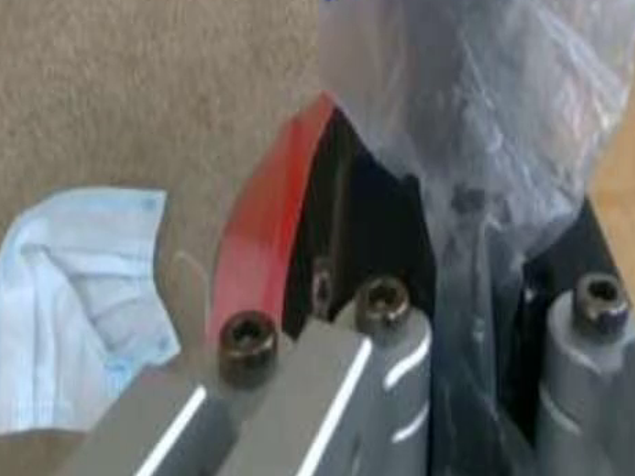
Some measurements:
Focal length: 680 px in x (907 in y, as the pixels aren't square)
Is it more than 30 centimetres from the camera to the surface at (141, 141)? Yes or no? yes
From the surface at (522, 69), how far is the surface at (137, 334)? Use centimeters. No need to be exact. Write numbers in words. thirty-seven centimetres
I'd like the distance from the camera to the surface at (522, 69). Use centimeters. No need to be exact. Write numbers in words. nine centimetres
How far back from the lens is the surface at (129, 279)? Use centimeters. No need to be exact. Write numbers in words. forty-four centimetres
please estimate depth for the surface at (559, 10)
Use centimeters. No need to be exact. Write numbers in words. nine centimetres
